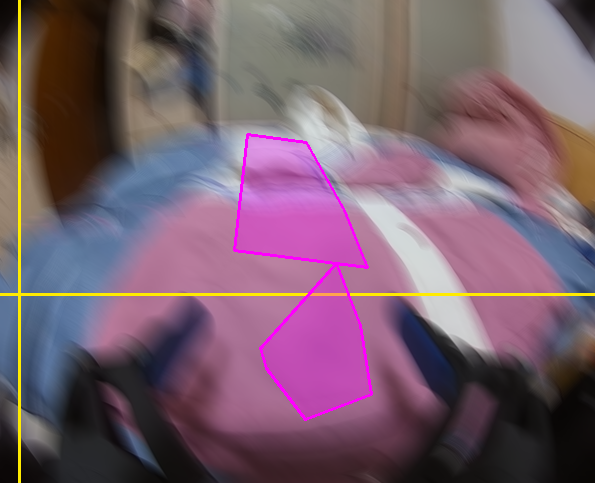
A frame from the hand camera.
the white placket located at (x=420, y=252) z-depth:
22 centimeters
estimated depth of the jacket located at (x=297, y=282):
17 centimeters
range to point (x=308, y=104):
61 centimeters
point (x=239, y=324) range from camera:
14 centimeters
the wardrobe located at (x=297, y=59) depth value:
87 centimeters
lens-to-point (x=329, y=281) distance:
18 centimeters
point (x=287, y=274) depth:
18 centimeters
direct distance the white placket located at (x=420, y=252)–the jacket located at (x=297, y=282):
14 centimeters
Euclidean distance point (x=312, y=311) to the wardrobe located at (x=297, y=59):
116 centimeters
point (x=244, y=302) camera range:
15 centimeters
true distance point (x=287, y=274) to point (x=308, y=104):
60 centimeters
